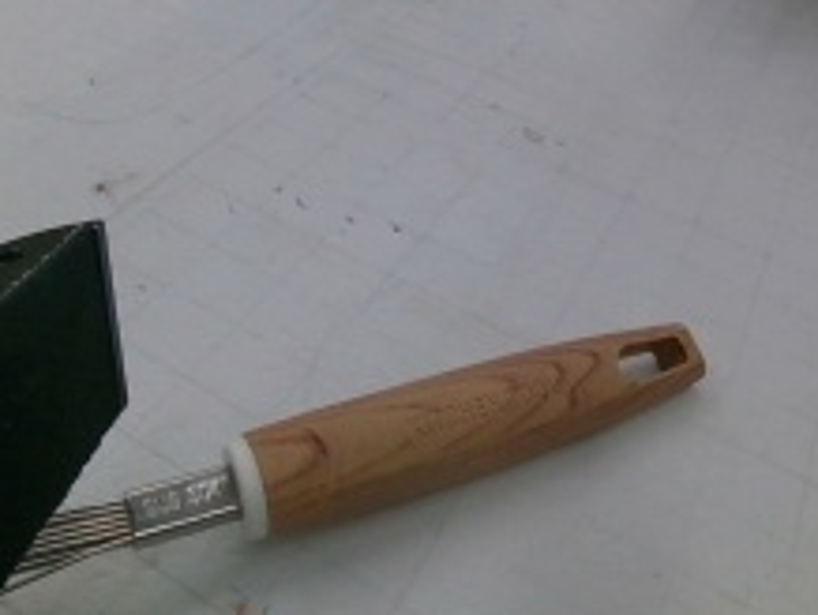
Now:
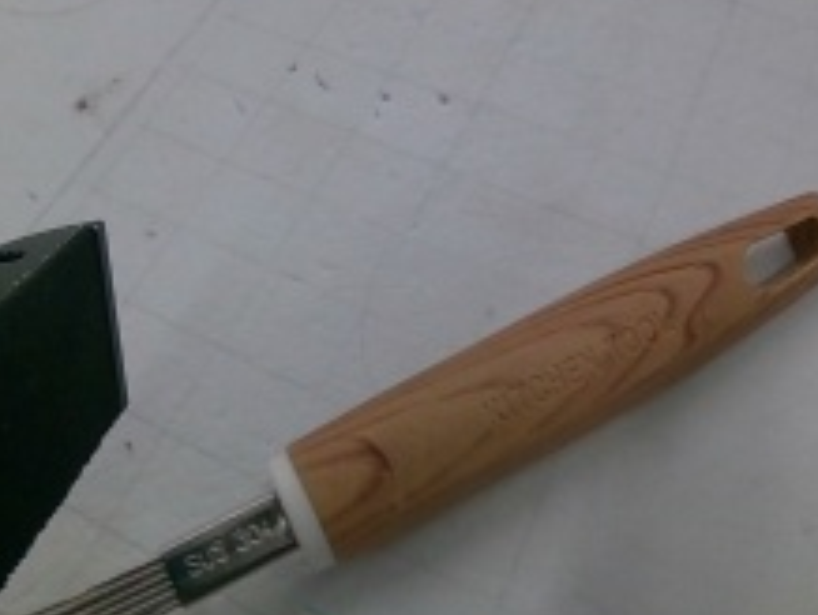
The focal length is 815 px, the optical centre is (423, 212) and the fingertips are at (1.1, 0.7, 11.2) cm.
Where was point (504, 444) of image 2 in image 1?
[420, 454]
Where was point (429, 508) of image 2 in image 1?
[350, 505]
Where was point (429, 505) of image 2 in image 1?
[352, 499]
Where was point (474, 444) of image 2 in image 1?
[396, 448]
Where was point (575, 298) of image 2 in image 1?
[486, 364]
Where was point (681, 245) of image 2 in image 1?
[571, 342]
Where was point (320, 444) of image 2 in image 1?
[272, 430]
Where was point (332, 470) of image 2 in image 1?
[279, 448]
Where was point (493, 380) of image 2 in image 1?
[416, 404]
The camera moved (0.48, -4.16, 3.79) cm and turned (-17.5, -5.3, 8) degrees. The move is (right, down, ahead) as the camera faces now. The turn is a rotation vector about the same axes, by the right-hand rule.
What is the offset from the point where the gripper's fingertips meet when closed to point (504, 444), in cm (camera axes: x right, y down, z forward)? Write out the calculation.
Match in image 1: (420, 454)
Lens distortion: small
With the camera's turn undone = (420, 454) rotated by (17.5, 5.3, -8) degrees = (510, 192)
Disparity in y = 192 - 444 = -252 px
Pixels from centre = 192 - 212 = -20 px
Depth = (focal length · move down - pixels from centre · move ahead) / disparity = (815 · (-4.16) - (-20) · 3.79) / (-252) = (-3390.4 - (-75.8)) / (-252) = -3314.6 / (-252) = 13.2 cm
Right of the camera = (x - centre x) · depth / focal length = (504 - 423) · 13.2 / 815 = 1.3 cm
Down from the camera = (y - centre y) · depth / focal length = (444 - 212) · 13.2 / 815 = 3.8 cm
Offset = (right, down, depth) - fingertips = (1.3, 3.8, 13.2) - (1.1, 0.7, 11.2) = (0.2, 3.1, 2.0) cm
Between the fingers? no
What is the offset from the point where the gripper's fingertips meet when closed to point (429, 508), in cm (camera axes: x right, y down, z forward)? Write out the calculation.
Match in image 1: (350, 505)
Lens distortion: small
With the camera's turn undone = (350, 505) rotated by (17.5, 5.3, -8) degrees = (450, 246)
Disparity in y = 246 - 508 = -262 px
Pixels from centre = 246 - 212 = 34 px
Depth = (focal length · move down - pixels from centre · move ahead) / disparity = (815 · (-4.16) - 34 · 3.79) / (-262) = (-3390.4 - 128.86) / (-262) = -3519.26 / (-262) = 13.4 cm
Right of the camera = (x - centre x) · depth / focal length = (429 - 423) · 13.4 / 815 = 0.1 cm
Down from the camera = (y - centre y) · depth / focal length = (508 - 212) · 13.4 / 815 = 4.9 cm
Offset = (right, down, depth) - fingertips = (0.1, 4.9, 13.4) - (1.1, 0.7, 11.2) = (-1.0, 4.2, 2.2) cm
Between the fingers? no
